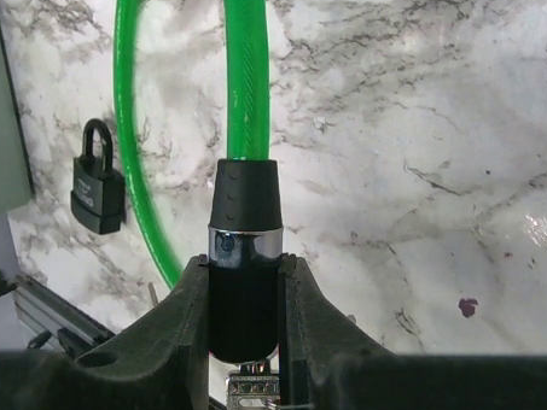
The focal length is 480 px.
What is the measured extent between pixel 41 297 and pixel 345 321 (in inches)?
25.56

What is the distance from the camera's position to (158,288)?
0.389 metres

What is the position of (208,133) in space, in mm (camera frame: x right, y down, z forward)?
(-40, -44, 292)

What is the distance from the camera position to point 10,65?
0.510 meters

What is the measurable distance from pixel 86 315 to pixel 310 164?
40.6 cm

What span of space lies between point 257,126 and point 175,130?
0.198 m

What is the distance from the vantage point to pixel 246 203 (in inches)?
5.02

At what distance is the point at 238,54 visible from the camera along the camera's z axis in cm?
13.0

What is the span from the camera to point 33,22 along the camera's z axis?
441 mm

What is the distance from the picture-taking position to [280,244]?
0.442ft

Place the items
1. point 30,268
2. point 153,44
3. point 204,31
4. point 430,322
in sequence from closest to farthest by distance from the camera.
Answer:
point 430,322
point 204,31
point 153,44
point 30,268

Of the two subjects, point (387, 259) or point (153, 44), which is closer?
point (387, 259)

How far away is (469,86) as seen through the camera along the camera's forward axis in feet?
0.574

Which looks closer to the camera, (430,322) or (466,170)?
(466,170)

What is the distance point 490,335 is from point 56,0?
16.10 inches

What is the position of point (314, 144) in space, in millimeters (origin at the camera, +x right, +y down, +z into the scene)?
(20, -30, 234)

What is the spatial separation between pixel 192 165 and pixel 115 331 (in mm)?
253

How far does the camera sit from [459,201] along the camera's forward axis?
18.8 cm

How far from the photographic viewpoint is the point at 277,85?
0.242 meters

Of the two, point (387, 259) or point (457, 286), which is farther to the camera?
point (387, 259)

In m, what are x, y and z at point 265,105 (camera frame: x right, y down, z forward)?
(-0.002, -0.028, 0.132)

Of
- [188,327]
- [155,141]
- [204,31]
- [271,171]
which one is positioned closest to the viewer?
[188,327]

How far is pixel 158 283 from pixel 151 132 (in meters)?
0.127
